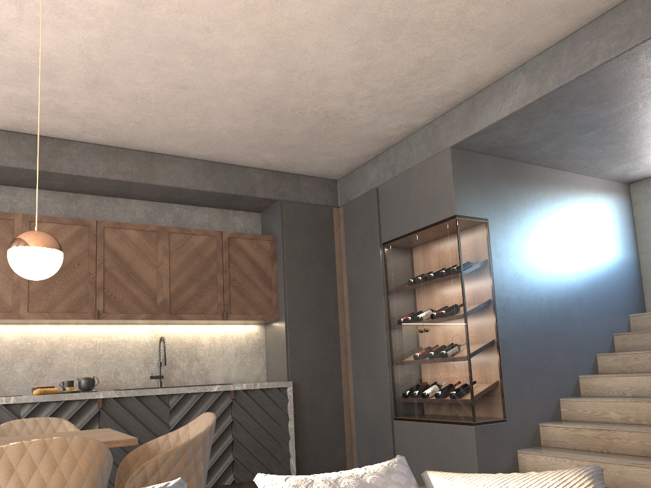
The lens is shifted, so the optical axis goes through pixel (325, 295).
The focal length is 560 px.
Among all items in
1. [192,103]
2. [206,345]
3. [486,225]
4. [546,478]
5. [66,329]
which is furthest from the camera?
[206,345]

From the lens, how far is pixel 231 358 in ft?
18.5

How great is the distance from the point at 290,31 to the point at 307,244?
2537 millimetres

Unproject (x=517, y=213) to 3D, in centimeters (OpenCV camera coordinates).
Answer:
(164, -70, 479)

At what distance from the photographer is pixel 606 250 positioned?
17.5ft

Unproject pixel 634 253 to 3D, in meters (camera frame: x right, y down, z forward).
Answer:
(3.05, -0.42, 5.55)

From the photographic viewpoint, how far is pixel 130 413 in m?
4.53

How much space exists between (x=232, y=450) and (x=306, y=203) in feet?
8.30

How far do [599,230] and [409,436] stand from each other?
8.75 feet

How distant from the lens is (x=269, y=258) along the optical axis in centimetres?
563

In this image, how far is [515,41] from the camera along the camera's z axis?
11.8 ft

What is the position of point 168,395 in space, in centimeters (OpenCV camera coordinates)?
(-132, 84, 473)

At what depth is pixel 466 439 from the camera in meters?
4.26

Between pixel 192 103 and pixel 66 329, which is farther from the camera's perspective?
pixel 66 329

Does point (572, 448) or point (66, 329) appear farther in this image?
point (66, 329)

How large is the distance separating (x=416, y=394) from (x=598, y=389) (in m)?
1.52

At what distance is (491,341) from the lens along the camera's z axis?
4.41m

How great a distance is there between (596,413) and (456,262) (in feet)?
5.30

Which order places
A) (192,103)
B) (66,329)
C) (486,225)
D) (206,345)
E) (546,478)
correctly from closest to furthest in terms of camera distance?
(546,478) < (192,103) < (486,225) < (66,329) < (206,345)

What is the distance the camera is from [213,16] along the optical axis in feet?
10.5

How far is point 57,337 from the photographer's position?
4.88 m

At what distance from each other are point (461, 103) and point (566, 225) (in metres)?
1.58

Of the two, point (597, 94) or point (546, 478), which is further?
point (597, 94)
